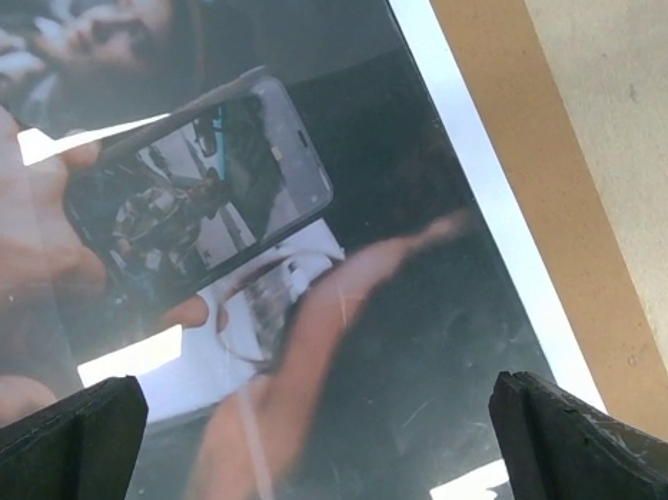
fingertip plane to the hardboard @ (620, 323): 0.102 m
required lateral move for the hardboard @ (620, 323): right
